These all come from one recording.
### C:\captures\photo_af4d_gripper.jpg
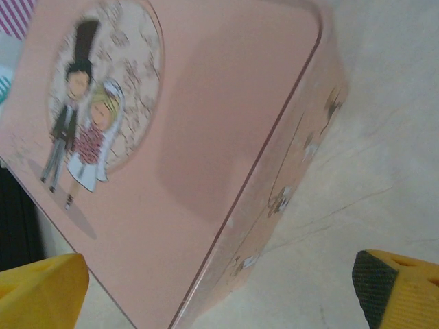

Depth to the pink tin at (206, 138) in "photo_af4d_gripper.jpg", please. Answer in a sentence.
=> From where the picture was taken, the pink tin at (206, 138) in "photo_af4d_gripper.jpg" is about 0.127 m away.
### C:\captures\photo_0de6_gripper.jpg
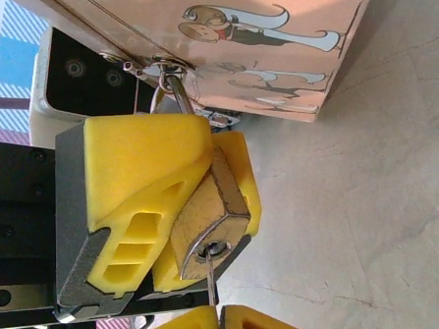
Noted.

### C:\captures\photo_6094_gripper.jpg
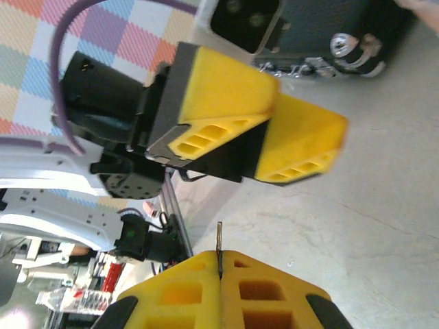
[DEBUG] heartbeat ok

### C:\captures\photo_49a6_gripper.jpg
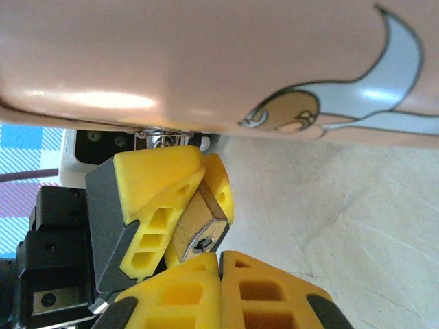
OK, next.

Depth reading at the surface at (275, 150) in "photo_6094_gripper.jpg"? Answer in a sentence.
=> Relative to the camera, the surface at (275, 150) in "photo_6094_gripper.jpg" sits at a depth of 0.160 m.
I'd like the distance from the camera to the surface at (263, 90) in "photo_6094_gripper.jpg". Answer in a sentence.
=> The surface at (263, 90) in "photo_6094_gripper.jpg" sits 0.102 m from the camera.
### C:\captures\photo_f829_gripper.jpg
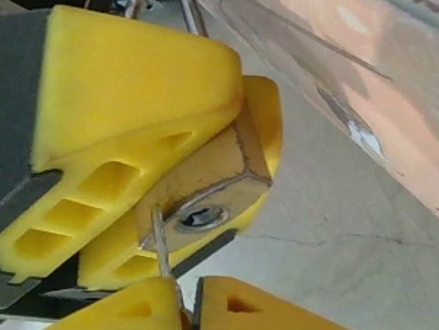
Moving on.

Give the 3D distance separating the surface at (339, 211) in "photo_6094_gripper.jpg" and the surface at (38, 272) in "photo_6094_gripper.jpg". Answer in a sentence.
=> The distance from the surface at (339, 211) in "photo_6094_gripper.jpg" to the surface at (38, 272) in "photo_6094_gripper.jpg" is 1.436 m.
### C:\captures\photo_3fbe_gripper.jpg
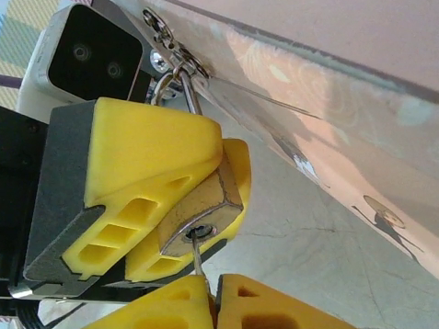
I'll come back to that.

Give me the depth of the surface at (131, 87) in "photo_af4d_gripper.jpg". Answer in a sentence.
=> The surface at (131, 87) in "photo_af4d_gripper.jpg" lies at roughly 0.155 m from the camera.
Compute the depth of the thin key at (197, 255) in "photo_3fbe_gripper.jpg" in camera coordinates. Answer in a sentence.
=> The distance between the lens and the thin key at (197, 255) in "photo_3fbe_gripper.jpg" is 0.116 m.
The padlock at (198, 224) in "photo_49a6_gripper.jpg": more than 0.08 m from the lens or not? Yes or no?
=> Yes.
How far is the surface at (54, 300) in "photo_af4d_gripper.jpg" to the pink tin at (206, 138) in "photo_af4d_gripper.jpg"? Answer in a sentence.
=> Measured in 3D, the distance from the surface at (54, 300) in "photo_af4d_gripper.jpg" to the pink tin at (206, 138) in "photo_af4d_gripper.jpg" is 0.083 m.
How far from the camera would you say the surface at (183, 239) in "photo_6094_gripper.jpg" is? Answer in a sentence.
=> The depth at the surface at (183, 239) in "photo_6094_gripper.jpg" is 0.567 m.
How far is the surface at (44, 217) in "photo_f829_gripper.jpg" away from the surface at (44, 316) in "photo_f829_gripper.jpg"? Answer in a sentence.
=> The vector from the surface at (44, 217) in "photo_f829_gripper.jpg" to the surface at (44, 316) in "photo_f829_gripper.jpg" has a length of 0.051 m.
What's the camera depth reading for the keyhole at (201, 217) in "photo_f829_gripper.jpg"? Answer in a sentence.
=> The distance between the lens and the keyhole at (201, 217) in "photo_f829_gripper.jpg" is 0.112 m.
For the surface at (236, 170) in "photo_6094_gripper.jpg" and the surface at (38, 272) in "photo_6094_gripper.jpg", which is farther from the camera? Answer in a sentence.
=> Out of the surface at (236, 170) in "photo_6094_gripper.jpg" and the surface at (38, 272) in "photo_6094_gripper.jpg", the one further from the camera is the surface at (38, 272) in "photo_6094_gripper.jpg".
